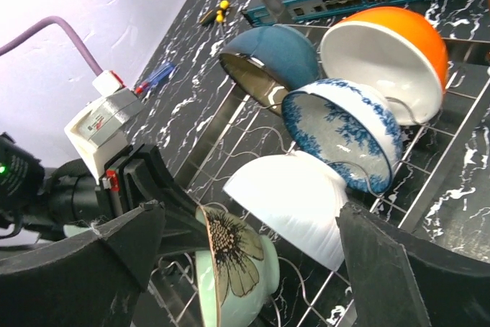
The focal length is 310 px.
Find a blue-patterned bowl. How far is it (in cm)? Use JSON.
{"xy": [340, 122], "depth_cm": 31.6}
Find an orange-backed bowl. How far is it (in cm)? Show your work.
Location: (383, 47)
Endpoints: (339, 23), (444, 92)
Span in the image = sqrt((444 - 339)^2 + (92 - 23)^2) = 126 px
Actual span ≈ 9.6 cm
Distance = focal length * actual span / span in the image = 310 * 9.6 / 126 = 23.6 cm
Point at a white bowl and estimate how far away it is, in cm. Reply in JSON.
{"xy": [287, 189], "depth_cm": 22.3}
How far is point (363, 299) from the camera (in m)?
0.11
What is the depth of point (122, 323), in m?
0.11
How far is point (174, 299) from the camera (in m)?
0.43
